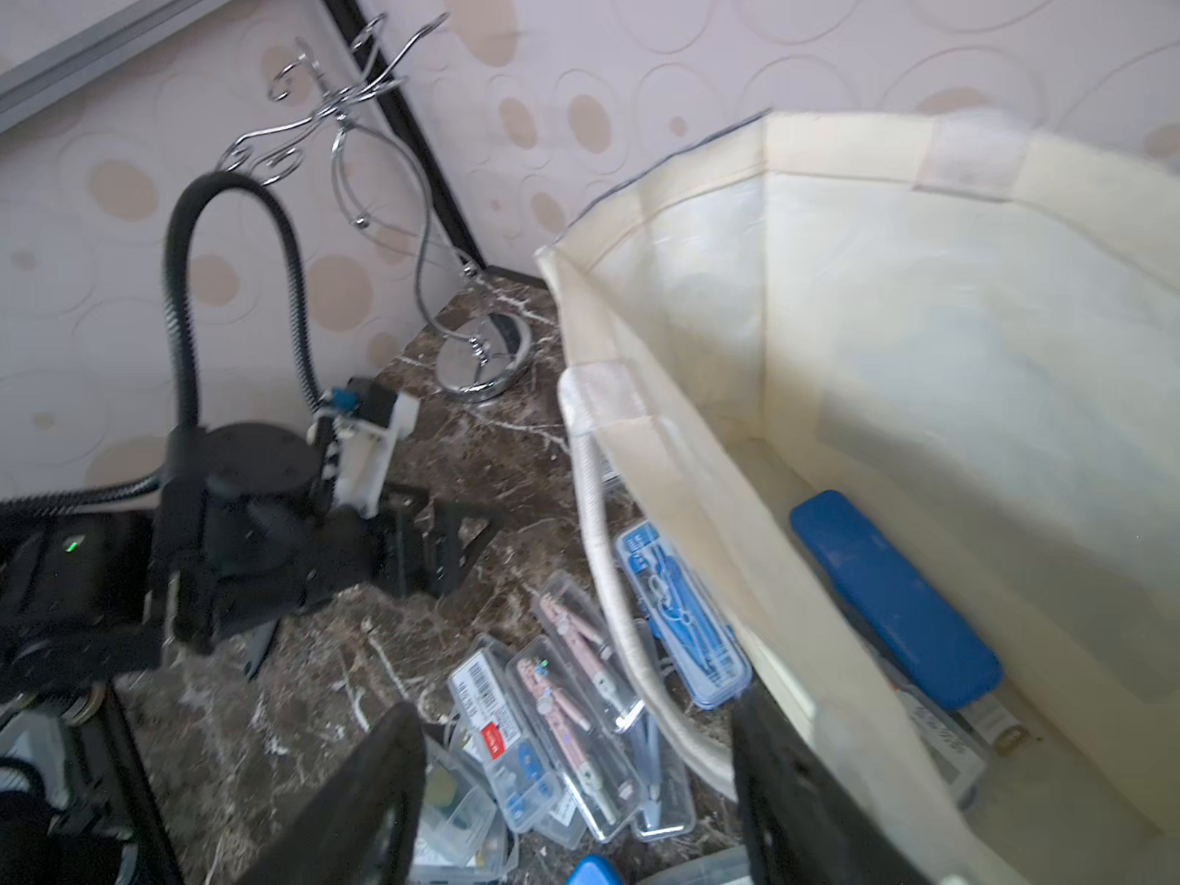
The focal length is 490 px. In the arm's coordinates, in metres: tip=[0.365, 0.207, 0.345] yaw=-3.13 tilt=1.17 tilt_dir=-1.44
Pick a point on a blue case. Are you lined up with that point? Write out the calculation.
Blue case: at (928, 637)
Going straight down, the gripper lands at: (709, 833)
Gap right in the picture ≈ 0.164 m
Gap up in the picture ≈ 0.095 m
Picture right, in the arm's axes = (cos(yaw), sin(yaw)) = (cos(-3.13), sin(-3.13)) = (-1.000, -0.012)
Picture up, in the arm's axes = (-sin(yaw), cos(yaw)) = (0.012, -1.000)
Move = gap right × picture right + gap up × picture up = 0.164 × (-1.000, -0.012) + 0.095 × (0.012, -1.000) = (-0.163, -0.097) m
New position = tip + move = (0.365, 0.207) + (-0.163, -0.097) = (0.202, 0.110) m
Length of the move = √((-0.163)² + (-0.097)²) = 0.190 m
Lined up (within 0.02 m)? 0.190 ≥ 0.02, so no
